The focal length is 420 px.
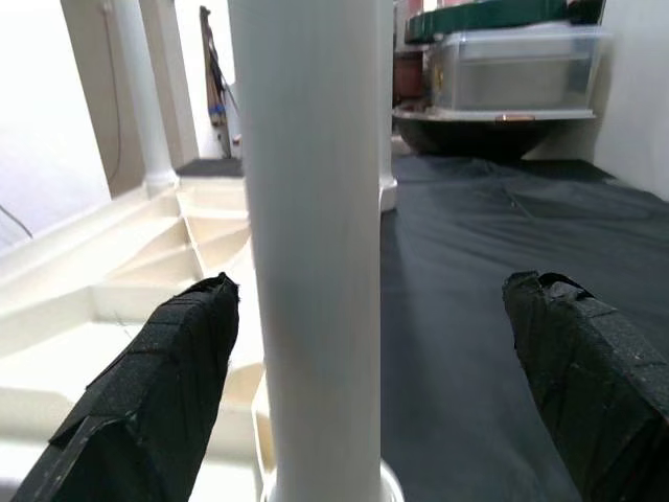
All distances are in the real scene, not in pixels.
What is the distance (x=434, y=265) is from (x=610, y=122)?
61.9 centimetres

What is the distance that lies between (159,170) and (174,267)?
0.833 feet

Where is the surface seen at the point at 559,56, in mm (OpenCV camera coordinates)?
(418, -358, 788)

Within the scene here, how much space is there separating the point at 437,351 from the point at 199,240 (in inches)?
11.32

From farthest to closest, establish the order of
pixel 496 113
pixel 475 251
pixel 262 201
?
pixel 496 113, pixel 475 251, pixel 262 201

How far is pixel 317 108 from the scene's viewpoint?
0.085m

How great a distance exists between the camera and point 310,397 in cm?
10.4

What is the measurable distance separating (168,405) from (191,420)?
1.1cm

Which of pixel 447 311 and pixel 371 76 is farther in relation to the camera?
pixel 447 311

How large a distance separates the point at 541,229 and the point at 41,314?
20.37 inches

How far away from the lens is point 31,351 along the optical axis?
0.963ft

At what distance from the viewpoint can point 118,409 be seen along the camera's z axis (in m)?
0.060

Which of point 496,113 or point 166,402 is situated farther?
point 496,113

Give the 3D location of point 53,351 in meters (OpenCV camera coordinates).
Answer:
(-0.200, 0.074, 0.297)

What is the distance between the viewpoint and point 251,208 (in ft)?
0.312

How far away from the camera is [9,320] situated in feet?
0.938

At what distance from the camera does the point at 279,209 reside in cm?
9.0

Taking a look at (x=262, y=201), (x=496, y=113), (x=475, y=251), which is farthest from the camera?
(x=496, y=113)

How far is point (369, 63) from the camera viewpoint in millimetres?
90

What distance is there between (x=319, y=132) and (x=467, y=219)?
19.62 inches

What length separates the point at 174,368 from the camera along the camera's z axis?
0.070 metres

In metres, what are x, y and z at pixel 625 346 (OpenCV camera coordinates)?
(0.047, 0.016, 0.068)
